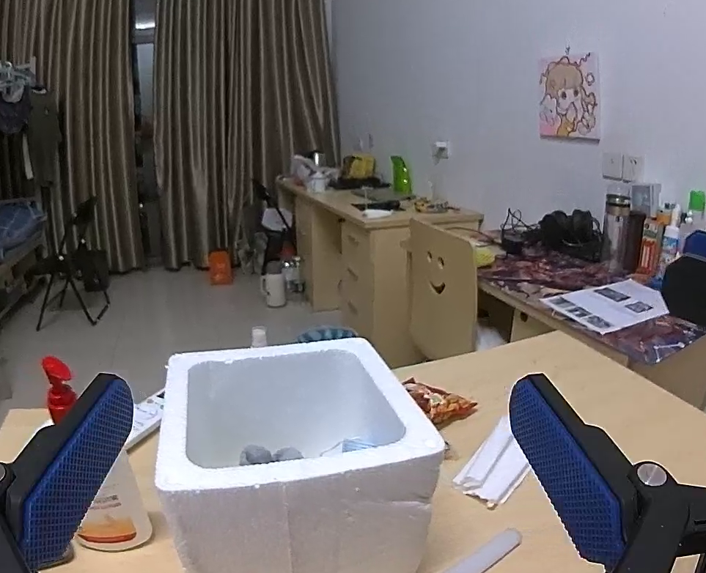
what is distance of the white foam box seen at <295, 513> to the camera Depth: 0.247 metres.
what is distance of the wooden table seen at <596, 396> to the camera Depth: 0.577 metres.
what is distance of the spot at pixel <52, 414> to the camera Depth: 0.275 metres.
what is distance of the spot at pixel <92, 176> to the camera Depth: 3.071 metres.
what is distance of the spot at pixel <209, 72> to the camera Depth: 3.146 metres.
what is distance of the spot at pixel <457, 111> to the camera Depth: 2.013 metres.
